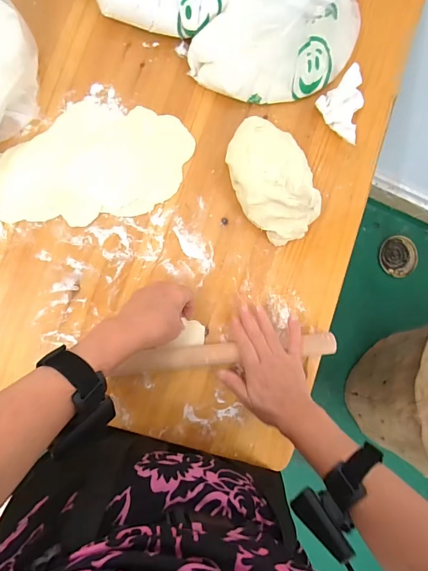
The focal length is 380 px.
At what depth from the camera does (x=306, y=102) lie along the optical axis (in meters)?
0.524

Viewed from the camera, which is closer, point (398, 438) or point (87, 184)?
point (87, 184)

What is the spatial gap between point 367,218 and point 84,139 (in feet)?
3.459

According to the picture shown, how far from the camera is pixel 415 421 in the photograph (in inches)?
37.17

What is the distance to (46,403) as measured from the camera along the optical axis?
0.301 metres

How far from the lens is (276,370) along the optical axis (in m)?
0.453

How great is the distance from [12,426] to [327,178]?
0.473 m

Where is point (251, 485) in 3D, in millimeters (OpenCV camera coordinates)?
(35, 189, 356)

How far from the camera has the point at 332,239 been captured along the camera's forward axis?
1.734 ft

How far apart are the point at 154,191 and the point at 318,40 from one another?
0.283m

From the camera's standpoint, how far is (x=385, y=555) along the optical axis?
32.9 centimetres

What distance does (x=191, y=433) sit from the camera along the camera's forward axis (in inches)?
18.96

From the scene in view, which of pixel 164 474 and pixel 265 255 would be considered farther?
pixel 265 255

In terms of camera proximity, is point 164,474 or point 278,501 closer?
point 164,474

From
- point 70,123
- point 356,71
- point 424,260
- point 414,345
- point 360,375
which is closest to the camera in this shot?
point 70,123

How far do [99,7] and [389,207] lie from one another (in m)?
1.103

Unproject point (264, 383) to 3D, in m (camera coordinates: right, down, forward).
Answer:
(0.060, 0.116, 0.447)

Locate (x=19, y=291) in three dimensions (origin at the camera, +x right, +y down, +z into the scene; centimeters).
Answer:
(-23.4, 0.7, 45.4)

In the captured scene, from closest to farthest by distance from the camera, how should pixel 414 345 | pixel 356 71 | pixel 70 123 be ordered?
pixel 70 123 < pixel 356 71 < pixel 414 345

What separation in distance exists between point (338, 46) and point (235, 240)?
314 mm

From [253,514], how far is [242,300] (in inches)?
9.81

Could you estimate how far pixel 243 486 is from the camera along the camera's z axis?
35.1 centimetres

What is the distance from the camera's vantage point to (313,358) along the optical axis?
0.513m
